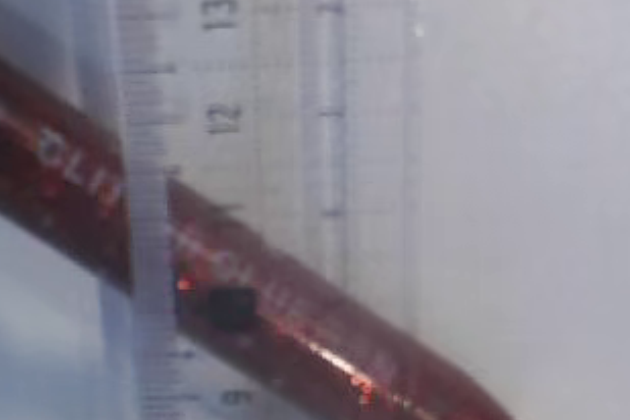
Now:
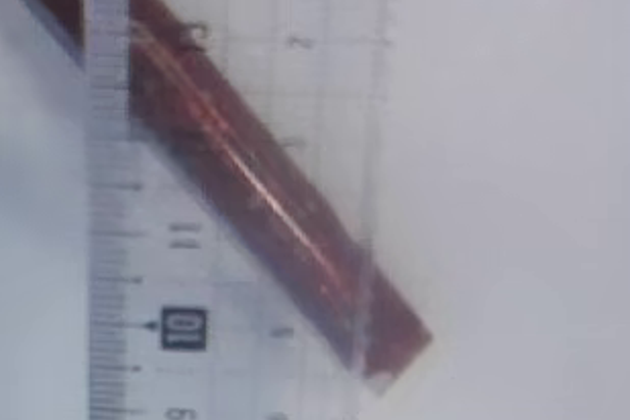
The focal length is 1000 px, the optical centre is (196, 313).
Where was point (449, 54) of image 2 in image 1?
[556, 13]
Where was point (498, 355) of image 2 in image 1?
out of view
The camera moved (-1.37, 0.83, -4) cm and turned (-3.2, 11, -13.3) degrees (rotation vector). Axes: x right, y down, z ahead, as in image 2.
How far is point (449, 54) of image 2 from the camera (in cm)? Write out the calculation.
In image 1: (556, 13)
Lens distortion: small
Corrected for the turn = (556, 13) rotated by (3.2, -11, 13.3) degrees = (418, 36)
Shift in x = 418 - 449 = -31 px
Pixels from centre = 418 - 196 = 222 px
Depth = (focal length · move right - pixels from centre · move ahead) / shift = (1000 · (-1.37) - 222 · (-4)) / (-31) = (-1370 - (-888)) / (-31) = -482 / (-31) = 15.5 cm
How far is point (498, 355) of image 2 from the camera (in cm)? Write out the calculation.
In image 1: out of view, so can't triangulate
Estimated depth ≈ 17.0 cm
